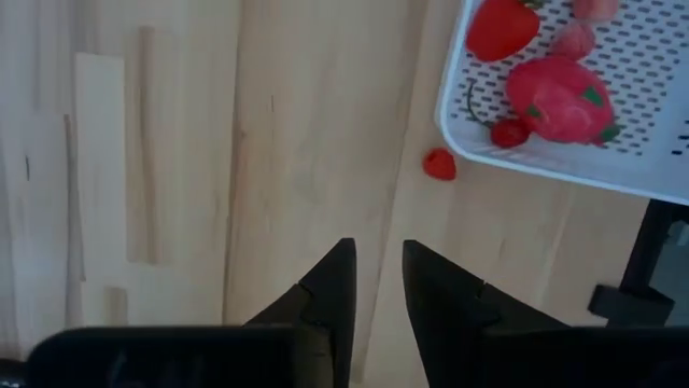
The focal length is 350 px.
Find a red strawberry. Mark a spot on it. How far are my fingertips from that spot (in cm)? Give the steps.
Where the fingertips would meet: pixel (379, 258), depth ≈ 11.0 cm
Red strawberry: pixel (438, 160), depth ≈ 26.4 cm
Ahead = object depth − fingertip depth = 26.4 − 11.0 = 15.4 cm
Right of the fingertips ≈ 5.9 cm
Down from the fingertips ≈ -4.8 cm
Distance = √(ahead² + right² + down²) = √(15.4² + 5.9² + (-4.8)²) = 17.2 cm
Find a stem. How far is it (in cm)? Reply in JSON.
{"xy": [472, 82], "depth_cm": 26.1}
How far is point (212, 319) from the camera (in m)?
0.326
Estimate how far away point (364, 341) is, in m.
0.320
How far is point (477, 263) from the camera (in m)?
0.295
